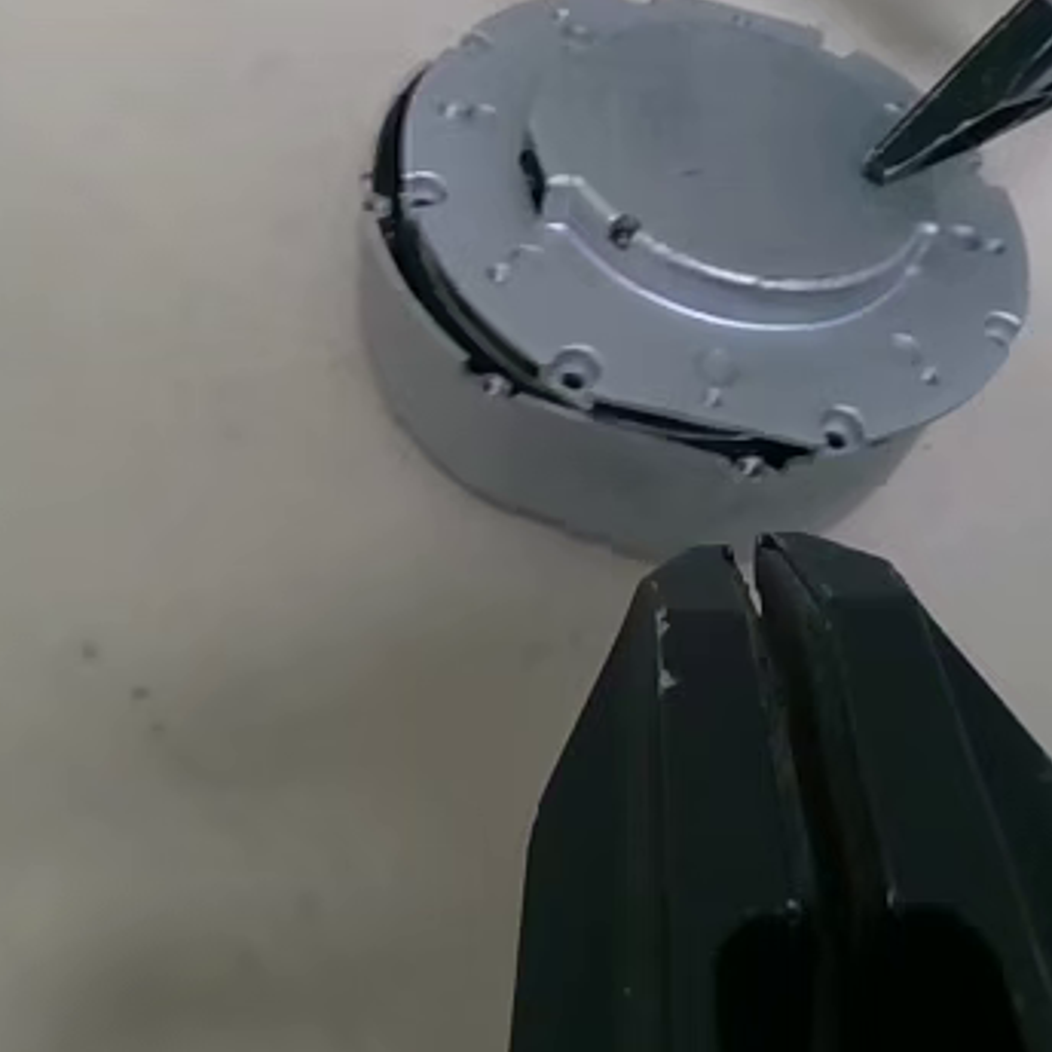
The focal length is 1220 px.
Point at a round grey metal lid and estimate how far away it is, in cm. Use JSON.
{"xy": [634, 191], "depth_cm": 15.8}
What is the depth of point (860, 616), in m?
0.077
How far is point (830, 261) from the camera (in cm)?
15.9
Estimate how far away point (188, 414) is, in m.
0.163
